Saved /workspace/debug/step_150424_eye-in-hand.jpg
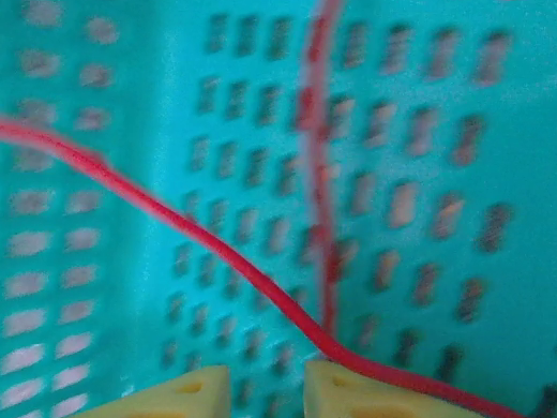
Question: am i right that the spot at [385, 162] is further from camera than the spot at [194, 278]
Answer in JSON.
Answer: {"result": false}

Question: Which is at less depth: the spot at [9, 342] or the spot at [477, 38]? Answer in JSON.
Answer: {"result": "spot at [477, 38]"}

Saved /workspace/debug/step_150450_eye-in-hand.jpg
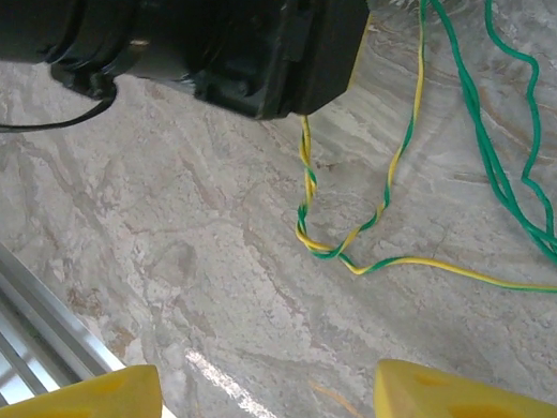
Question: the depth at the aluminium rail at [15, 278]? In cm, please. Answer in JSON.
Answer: {"result_cm": 32}

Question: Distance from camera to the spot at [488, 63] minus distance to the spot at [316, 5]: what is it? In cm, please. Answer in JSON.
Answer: {"result_cm": 7}

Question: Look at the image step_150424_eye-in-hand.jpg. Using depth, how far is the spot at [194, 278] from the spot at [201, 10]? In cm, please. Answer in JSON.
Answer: {"result_cm": 7}

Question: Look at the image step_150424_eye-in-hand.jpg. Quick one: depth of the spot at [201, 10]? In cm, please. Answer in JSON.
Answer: {"result_cm": 10}

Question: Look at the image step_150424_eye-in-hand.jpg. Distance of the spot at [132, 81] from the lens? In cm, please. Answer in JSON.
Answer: {"result_cm": 11}

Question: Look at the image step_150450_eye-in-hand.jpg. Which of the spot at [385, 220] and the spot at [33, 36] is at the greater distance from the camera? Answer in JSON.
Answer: {"result": "spot at [385, 220]"}

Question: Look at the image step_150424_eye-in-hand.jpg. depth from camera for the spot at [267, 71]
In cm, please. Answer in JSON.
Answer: {"result_cm": 10}

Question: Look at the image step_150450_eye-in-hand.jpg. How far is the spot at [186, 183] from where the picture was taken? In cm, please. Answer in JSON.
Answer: {"result_cm": 28}

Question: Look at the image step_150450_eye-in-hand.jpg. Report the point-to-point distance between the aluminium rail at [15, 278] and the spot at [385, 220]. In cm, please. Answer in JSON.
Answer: {"result_cm": 28}

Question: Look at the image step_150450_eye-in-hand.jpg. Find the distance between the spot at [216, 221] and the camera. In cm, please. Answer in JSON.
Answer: {"result_cm": 26}

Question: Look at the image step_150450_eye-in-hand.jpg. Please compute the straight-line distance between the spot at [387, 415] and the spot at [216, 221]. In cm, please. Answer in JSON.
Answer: {"result_cm": 19}

